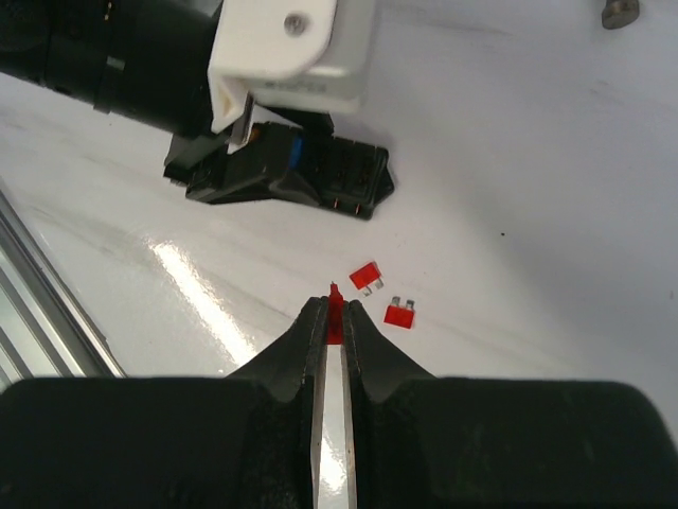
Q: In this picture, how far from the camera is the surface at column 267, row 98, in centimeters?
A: 14.5 cm.
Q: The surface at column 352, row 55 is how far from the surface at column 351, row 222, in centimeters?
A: 18.0 cm.
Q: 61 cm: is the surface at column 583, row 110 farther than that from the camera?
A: No.
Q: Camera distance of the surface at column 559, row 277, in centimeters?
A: 27.2 cm.
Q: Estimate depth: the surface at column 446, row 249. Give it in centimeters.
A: 28.5 cm.
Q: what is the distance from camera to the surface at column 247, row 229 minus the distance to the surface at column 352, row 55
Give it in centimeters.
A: 19.0 cm.
